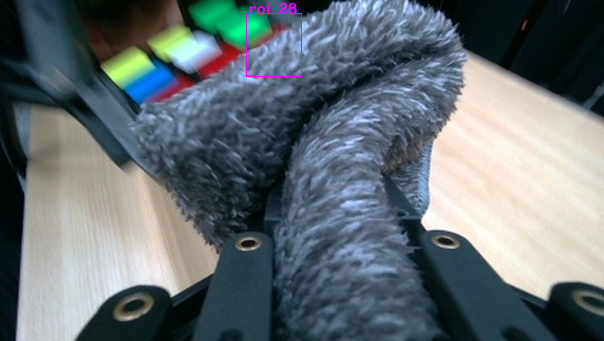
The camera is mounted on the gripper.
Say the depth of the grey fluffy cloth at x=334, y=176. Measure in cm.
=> 7.7cm
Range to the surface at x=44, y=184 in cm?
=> 24.4cm
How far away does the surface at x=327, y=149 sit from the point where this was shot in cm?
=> 8.2cm
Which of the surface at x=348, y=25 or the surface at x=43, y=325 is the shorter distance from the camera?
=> the surface at x=348, y=25
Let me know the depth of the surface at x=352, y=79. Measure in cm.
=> 9.0cm
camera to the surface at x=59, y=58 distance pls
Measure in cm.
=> 9.7cm
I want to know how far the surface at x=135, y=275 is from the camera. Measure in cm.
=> 19.9cm
